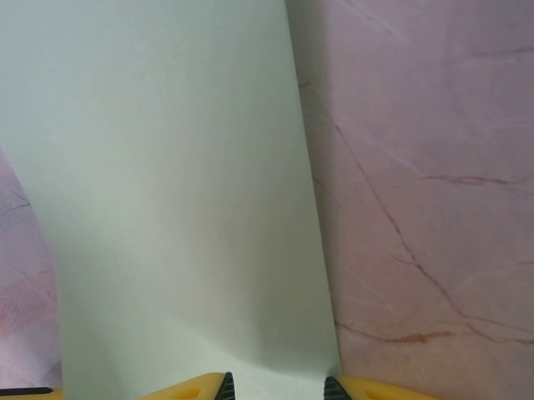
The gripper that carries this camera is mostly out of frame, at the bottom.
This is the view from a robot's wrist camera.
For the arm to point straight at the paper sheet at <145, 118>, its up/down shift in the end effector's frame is 5.9 cm up.
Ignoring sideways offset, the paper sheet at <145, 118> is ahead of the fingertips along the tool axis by 2.0 cm.
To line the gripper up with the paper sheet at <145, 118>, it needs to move 3.0 cm to the left.
